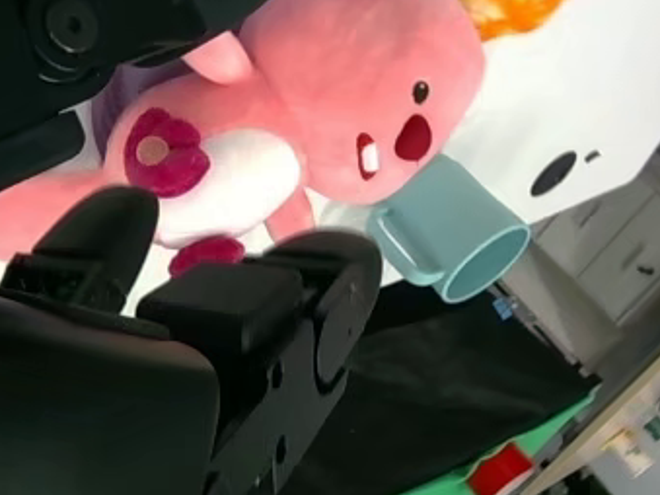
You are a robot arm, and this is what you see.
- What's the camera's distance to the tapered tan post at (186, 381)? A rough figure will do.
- no tapered tan post in this image
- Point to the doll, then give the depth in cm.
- (331, 84), 31 centimetres
